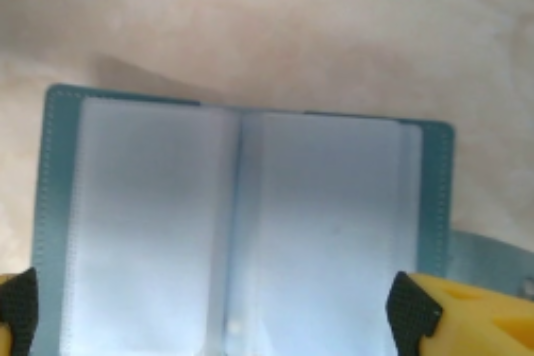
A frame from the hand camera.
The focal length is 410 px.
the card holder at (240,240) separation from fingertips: 6.7 cm
